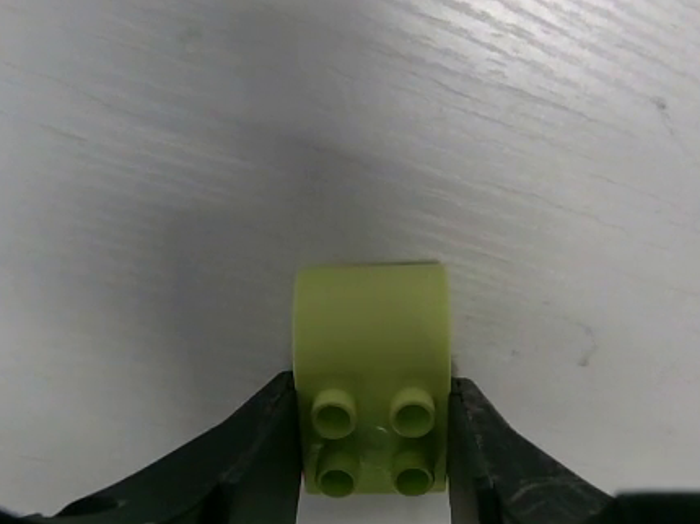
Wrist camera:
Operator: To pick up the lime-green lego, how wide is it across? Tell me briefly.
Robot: Edge to edge, the lime-green lego spans 32 millimeters.
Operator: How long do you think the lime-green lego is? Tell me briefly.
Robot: Along its longest axis, the lime-green lego measures 49 millimeters.
